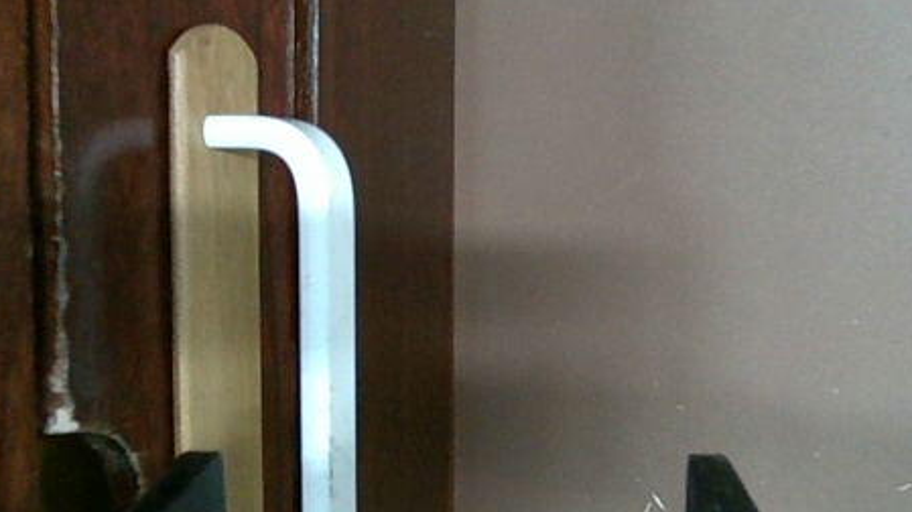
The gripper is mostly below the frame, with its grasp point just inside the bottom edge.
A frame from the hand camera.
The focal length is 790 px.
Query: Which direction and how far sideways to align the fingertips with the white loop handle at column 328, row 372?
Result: Left by 2.7 centimeters
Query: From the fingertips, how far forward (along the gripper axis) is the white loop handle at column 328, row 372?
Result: 0.7 centimeters
